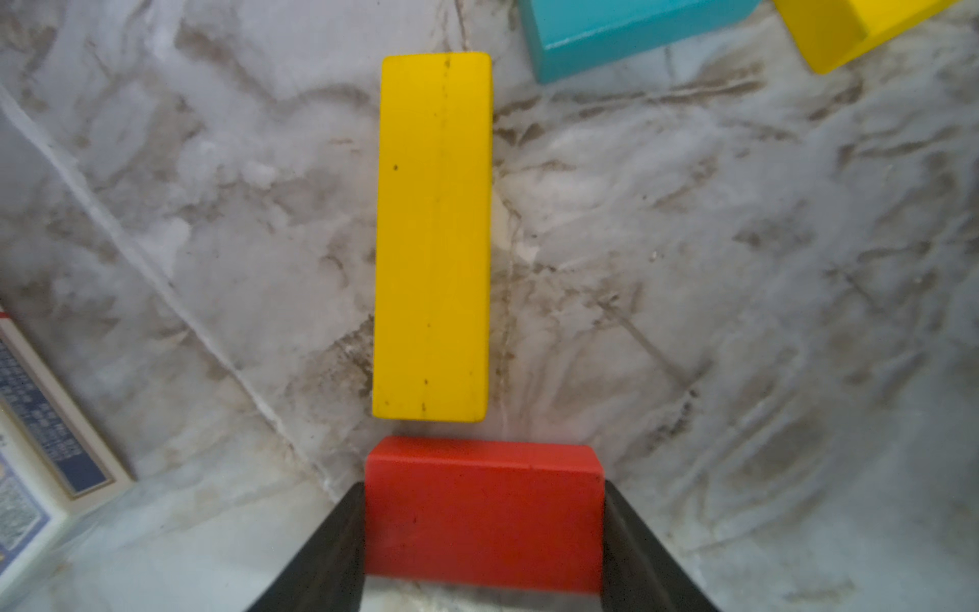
Measured across, the yellow block at x=436, y=90 comes to 3.0 centimetres.
In the real scene, the red block at x=481, y=513 and the teal block at x=583, y=34 are separated by 11.5 centimetres, point to point.
